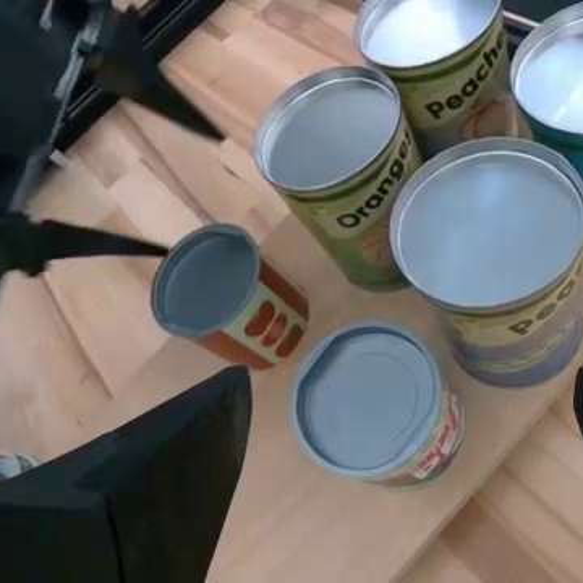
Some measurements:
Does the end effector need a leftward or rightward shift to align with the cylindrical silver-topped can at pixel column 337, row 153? left
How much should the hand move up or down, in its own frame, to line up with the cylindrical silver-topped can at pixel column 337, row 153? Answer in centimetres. up by 3.4 cm
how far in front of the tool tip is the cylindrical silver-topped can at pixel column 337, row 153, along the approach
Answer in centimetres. 13.0 cm
